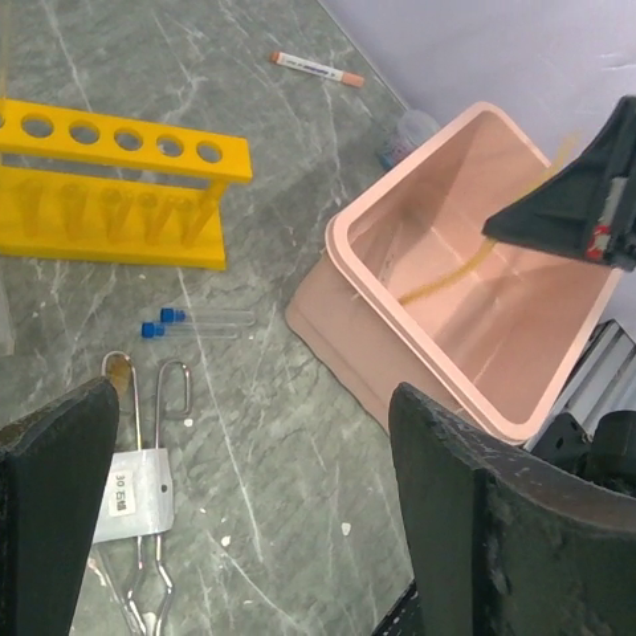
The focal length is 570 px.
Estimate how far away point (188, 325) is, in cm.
49.2
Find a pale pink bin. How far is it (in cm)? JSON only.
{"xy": [485, 343], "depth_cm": 60.3}
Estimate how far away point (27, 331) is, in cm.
43.4
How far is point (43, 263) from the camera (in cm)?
46.0
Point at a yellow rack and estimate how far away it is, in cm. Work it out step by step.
Location: (40, 212)
Edges: (80, 259), (92, 114)
Span in the image = √((92 - 80)² + (259 - 114)²) = 145 px
Real span ≈ 11.4 cm
Distance = focal length · real span / span in the image = 570 · 11.4 / 145 = 44.8 cm
